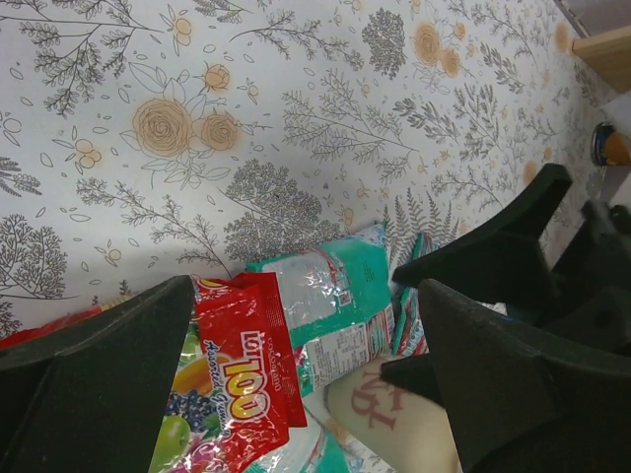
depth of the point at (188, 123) The z-distance from the camera to the point at (188, 123) is 28 cm.
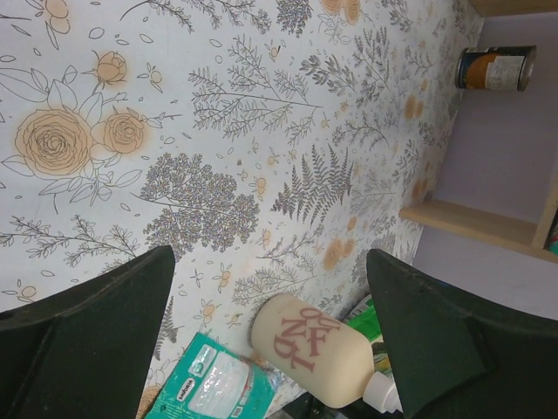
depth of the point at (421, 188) The z-distance from the camera to the point at (421, 188) is 68 cm.
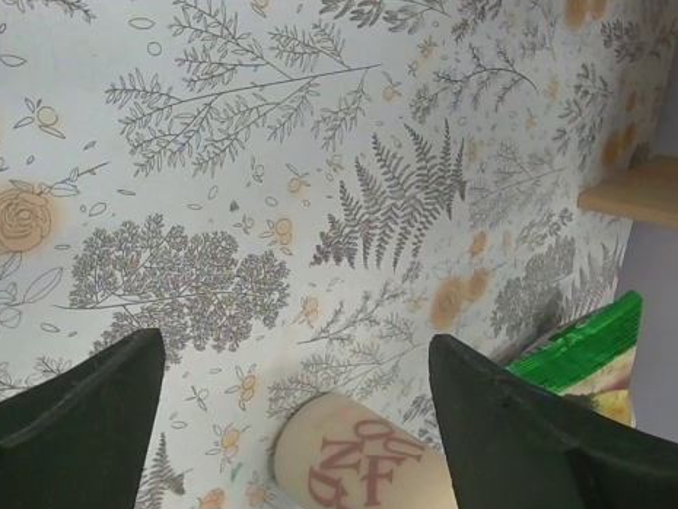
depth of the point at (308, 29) The z-distance from the camera to the point at (308, 29) is 30 cm.
